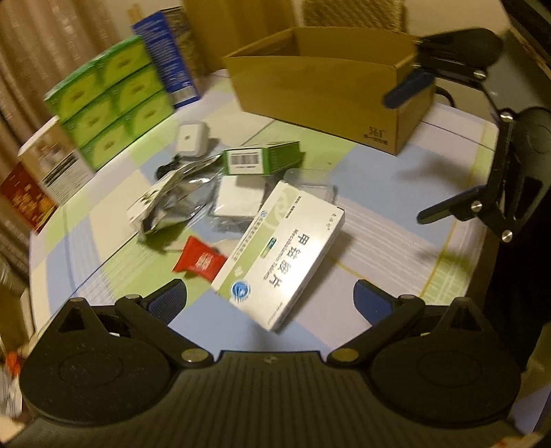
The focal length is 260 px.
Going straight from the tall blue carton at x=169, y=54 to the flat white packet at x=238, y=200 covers 49.0 cm.
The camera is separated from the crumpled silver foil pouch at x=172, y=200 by 32.0 cm.
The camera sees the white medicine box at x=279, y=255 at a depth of 21.7 cm.
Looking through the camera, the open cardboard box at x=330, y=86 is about 30.5 cm away.
